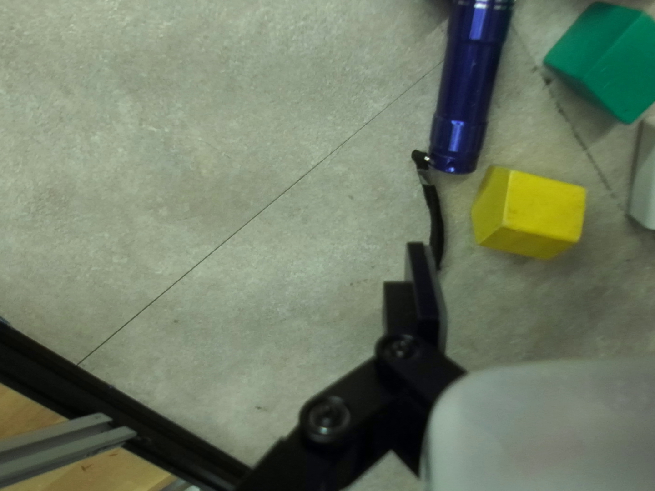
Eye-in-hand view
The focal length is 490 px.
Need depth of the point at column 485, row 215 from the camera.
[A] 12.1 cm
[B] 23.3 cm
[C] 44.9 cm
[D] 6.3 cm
B

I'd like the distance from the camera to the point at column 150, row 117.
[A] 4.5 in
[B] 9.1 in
B

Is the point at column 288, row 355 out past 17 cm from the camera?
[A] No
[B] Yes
B

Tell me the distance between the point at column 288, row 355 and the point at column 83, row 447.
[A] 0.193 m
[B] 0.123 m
B

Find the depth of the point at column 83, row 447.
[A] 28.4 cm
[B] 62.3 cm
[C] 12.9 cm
A

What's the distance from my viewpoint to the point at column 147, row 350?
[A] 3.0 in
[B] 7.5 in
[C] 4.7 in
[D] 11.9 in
D

